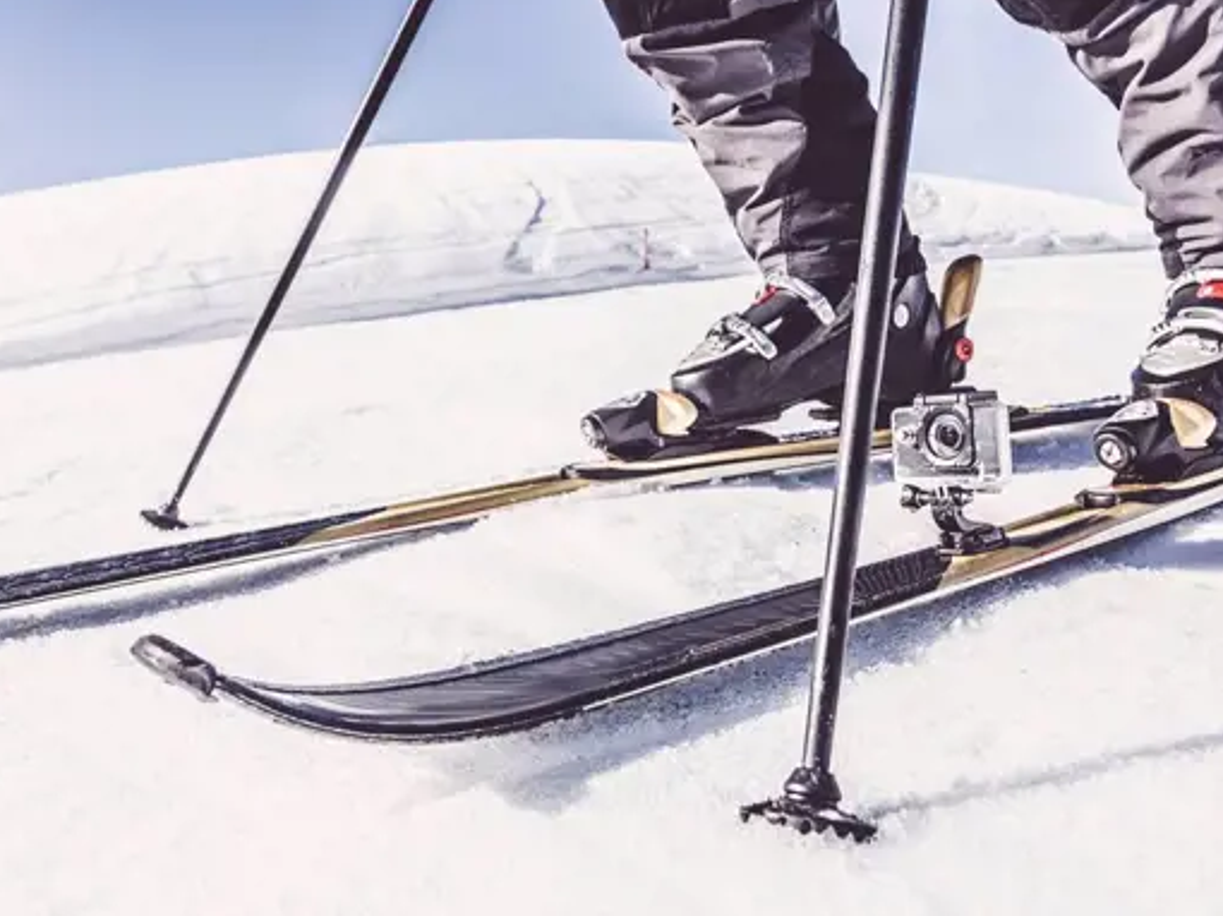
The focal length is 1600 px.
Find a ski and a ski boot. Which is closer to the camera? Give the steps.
Ski: pixel (775, 610), depth ≈ 120.9 cm
Ski boot: pixel (790, 368), depth ≈ 180.2 cm
Comparison: 120.9 < 180.2
Answer: ski
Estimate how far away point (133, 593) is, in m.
1.40
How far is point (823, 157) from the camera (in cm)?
189.0
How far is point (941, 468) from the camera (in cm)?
123.2
